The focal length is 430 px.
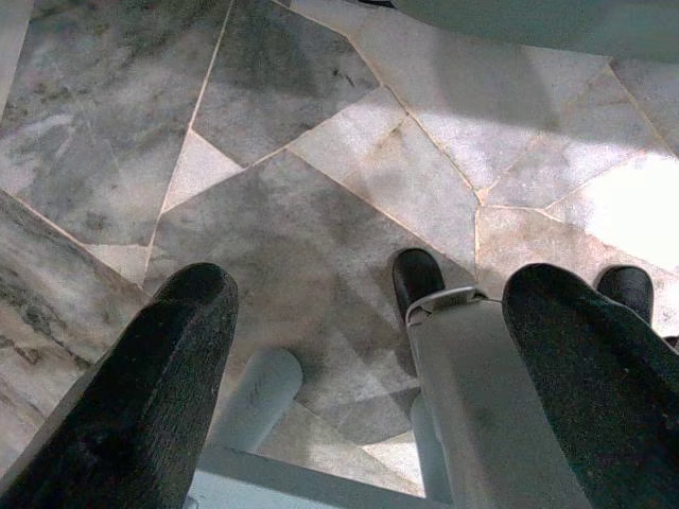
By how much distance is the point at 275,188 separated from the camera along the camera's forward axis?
0.640 meters

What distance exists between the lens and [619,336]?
6.9 cm

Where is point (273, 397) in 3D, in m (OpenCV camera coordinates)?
(-0.094, 0.191, 0.575)

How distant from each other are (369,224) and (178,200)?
0.299 m

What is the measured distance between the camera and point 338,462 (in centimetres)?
68.2

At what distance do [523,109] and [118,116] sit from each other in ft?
1.981

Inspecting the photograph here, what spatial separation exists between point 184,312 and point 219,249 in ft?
2.003

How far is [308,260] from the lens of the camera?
64.6cm

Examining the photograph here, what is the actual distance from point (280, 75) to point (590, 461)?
63.8cm

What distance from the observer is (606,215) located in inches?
23.34

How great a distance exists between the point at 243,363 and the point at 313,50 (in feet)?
1.584

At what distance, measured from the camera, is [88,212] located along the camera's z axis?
68.6 cm

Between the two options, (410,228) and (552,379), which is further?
(410,228)

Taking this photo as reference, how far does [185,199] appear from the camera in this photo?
66.3cm

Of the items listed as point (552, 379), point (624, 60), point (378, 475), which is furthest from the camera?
point (378, 475)

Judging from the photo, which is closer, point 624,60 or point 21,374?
point 624,60

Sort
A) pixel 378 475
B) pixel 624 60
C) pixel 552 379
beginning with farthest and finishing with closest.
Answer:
pixel 378 475 → pixel 624 60 → pixel 552 379

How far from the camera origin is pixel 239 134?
63.9 cm

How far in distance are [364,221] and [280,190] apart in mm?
133

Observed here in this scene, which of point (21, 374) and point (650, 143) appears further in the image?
point (21, 374)

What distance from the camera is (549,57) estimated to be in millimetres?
585

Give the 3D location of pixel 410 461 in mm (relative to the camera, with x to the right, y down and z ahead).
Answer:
(104, 321, 663)

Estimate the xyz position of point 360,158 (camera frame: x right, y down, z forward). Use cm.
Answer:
(2.5, -13.9, 62.2)
